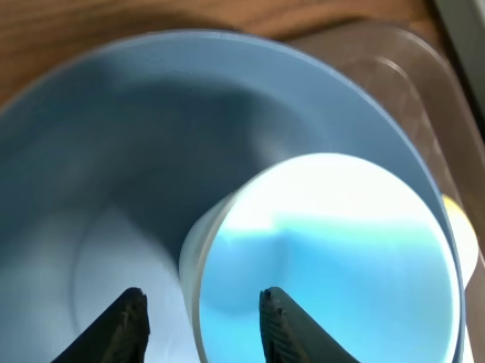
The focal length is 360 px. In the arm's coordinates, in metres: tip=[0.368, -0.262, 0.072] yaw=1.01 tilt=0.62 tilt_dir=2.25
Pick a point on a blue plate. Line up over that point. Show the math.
Blue plate: at (85, 178)
Where the gripper would land: (161, 271)
Offset right in the picture: about -0.035 m
Offset up in the picture: about 0.041 m
Picture right, in the arm's axes = (cos(yaw), sin(yaw)) = (cos(1.01), sin(1.01)) = (0.532, 0.847)
Picture up, in the arm's axes = (-sin(yaw), cos(yaw)) = (-0.847, 0.532)
Move = offset right * picture right + offset up * picture up = -0.035 * (0.532, 0.847) + 0.041 * (-0.847, 0.532) = (-0.053, -0.008) m
Target = tip + move = (0.368, -0.262) + (-0.053, -0.008) = (0.315, -0.270) m
Distance to move = sqrt((-0.053)^2 + (-0.008)^2) = 0.054 m
Already lined up (within 0.02 m)? 0.054 >= 0.02, so no
